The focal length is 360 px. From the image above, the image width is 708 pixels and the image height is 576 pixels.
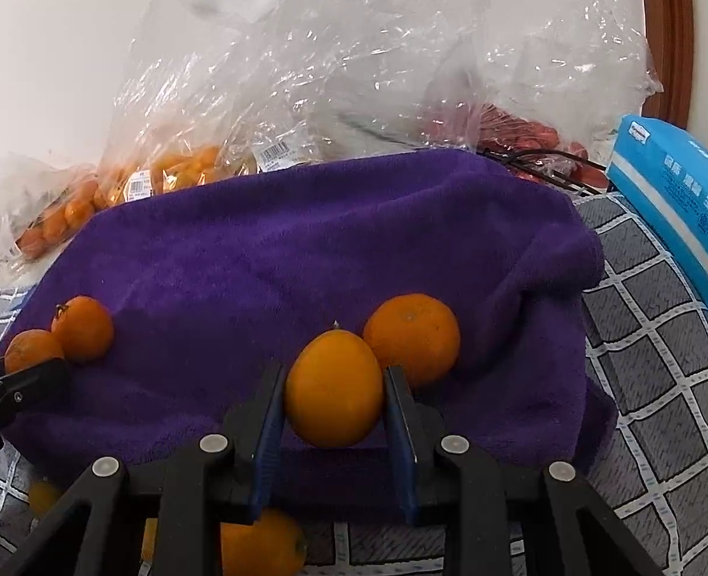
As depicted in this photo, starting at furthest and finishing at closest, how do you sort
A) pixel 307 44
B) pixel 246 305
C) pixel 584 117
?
pixel 584 117, pixel 307 44, pixel 246 305

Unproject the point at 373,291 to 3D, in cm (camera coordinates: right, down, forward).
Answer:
(1.0, 0.2, 19.2)

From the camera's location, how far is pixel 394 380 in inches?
4.17

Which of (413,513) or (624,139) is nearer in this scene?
(413,513)

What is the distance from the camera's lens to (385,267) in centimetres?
20.1

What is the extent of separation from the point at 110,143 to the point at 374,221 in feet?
1.08

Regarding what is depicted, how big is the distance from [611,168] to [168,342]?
330 millimetres

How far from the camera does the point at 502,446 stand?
0.10 meters

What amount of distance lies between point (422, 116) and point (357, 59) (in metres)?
0.06

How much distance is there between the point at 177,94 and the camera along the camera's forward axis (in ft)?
0.95

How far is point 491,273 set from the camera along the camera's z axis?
0.16 m

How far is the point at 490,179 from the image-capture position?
7.37 inches

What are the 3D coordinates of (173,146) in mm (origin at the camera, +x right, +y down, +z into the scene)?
(-179, -142, 309)

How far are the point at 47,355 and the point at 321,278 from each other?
16.5 cm

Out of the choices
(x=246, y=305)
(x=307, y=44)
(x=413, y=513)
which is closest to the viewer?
(x=413, y=513)

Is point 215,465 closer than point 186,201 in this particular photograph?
Yes

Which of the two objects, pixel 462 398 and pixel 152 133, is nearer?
pixel 462 398

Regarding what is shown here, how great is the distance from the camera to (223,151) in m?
0.31

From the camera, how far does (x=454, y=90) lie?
8.74 inches

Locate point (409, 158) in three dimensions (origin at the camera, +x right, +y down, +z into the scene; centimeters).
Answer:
(3.9, -8.9, 23.8)

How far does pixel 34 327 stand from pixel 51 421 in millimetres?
115

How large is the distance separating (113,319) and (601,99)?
47.5 centimetres

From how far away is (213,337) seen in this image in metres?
0.19
